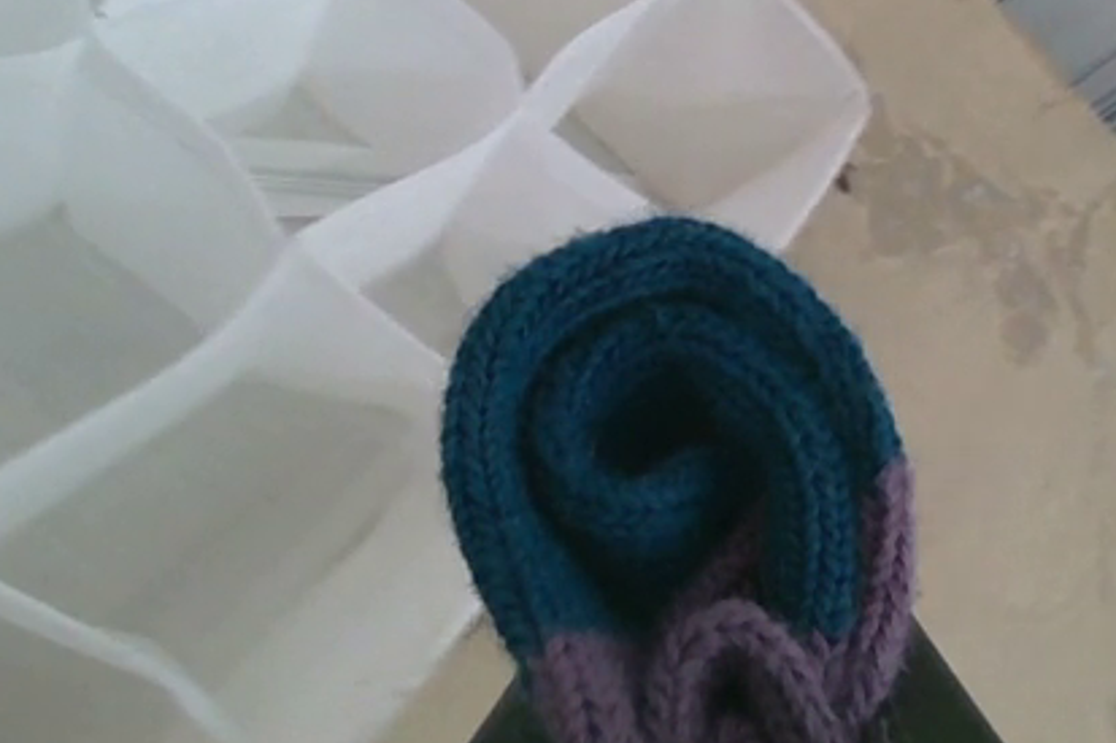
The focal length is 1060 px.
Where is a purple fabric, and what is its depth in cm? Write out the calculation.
Pixel: (706, 736)
Opposite edges: (533, 679), (893, 679)
Span in pixels = 893 − 533 = 360 px
True span ≈ 2.2 cm
Distance from the camera = focal length × true span / span in pixels = 1060 × 2.2 / 360 = 6.5 cm
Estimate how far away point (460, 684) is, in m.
0.282
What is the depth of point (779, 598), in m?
0.067
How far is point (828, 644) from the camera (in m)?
0.065
